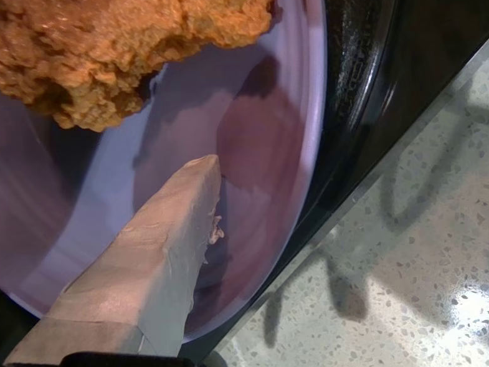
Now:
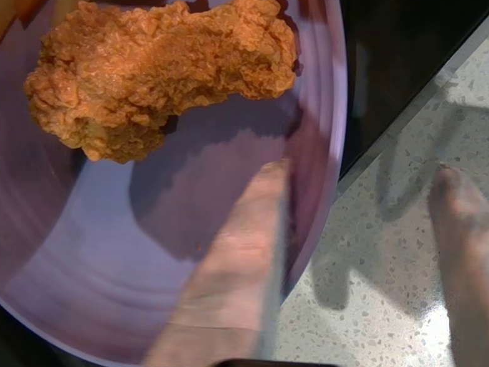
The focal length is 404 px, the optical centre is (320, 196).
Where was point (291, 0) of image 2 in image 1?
out of view
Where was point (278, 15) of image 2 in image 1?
out of view
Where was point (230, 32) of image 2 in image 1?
out of view
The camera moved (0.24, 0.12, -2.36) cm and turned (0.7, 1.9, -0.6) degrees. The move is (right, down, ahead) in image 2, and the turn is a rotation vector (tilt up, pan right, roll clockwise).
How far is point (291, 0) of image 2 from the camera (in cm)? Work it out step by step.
Same point in image 1: out of view, so can't triangulate
Estimated depth ≈ 12.5 cm
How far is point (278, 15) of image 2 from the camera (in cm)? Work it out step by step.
Same point in image 1: out of view, so can't triangulate
Estimated depth ≈ 12.2 cm
